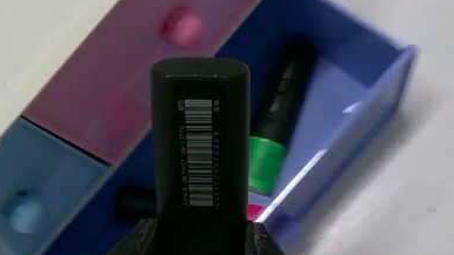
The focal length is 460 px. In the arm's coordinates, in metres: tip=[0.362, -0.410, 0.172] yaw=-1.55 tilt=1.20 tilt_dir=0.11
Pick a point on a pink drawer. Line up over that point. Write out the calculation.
Pink drawer: pixel (186, 5)
Spot straight below the gripper: (203, 232)
Offset right in the picture ≈ -0.018 m
Offset up in the picture ≈ 0.112 m
Picture right, in the arm's axes = (cos(yaw), sin(yaw)) = (cos(-1.55), sin(-1.55)) = (0.021, -1.000)
Picture up, in the arm's axes = (-sin(yaw), cos(yaw)) = (1.000, 0.021)
Move = offset right * picture right + offset up * picture up = -0.018 * (0.021, -1.000) + 0.112 * (1.000, 0.021) = (0.112, 0.020) m
Goal = tip + move = (0.362, -0.410) + (0.112, 0.020) = (0.474, -0.390) m
Length of the move = sqrt(0.112^2 + 0.020^2) = 0.114 m
Lined up already (within 0.02 m)? 0.114 >= 0.02, so no
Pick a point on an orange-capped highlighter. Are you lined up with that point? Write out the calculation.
Orange-capped highlighter: pixel (199, 94)
Spot straight below the gripper: (203, 232)
Offset right in the picture ≈ 0.012 m
Offset up in the picture ≈ 0.026 m
Picture right, in the arm's axes = (cos(yaw), sin(yaw)) = (cos(-1.55), sin(-1.55)) = (0.021, -1.000)
Picture up, in the arm's axes = (-sin(yaw), cos(yaw)) = (1.000, 0.021)
Move = offset right * picture right + offset up * picture up = 0.012 * (0.021, -1.000) + 0.026 * (1.000, 0.021) = (0.026, -0.011) m
Goal = tip + move = (0.362, -0.410) + (0.026, -0.011) = (0.388, -0.421) m
Length of the move = sqrt(0.026^2 + (-0.011)^2) = 0.028 m
Lined up (within 0.02 m)? 0.028 >= 0.02, so no
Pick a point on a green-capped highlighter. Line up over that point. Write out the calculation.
Green-capped highlighter: pixel (272, 128)
Spot straight below the gripper: (203, 232)
Offset right in the picture ≈ 0.007 m
Offset up in the picture ≈ 0.092 m
Picture right, in the arm's axes = (cos(yaw), sin(yaw)) = (cos(-1.55), sin(-1.55)) = (0.021, -1.000)
Picture up, in the arm's axes = (-sin(yaw), cos(yaw)) = (1.000, 0.021)
Move = offset right * picture right + offset up * picture up = 0.007 * (0.021, -1.000) + 0.092 * (1.000, 0.021) = (0.092, -0.005) m
Goal = tip + move = (0.362, -0.410) + (0.092, -0.005) = (0.454, -0.415) m
Length of the move = sqrt(0.092^2 + (-0.005)^2) = 0.092 m
Lined up already (within 0.02 m)? 0.092 >= 0.02, so no
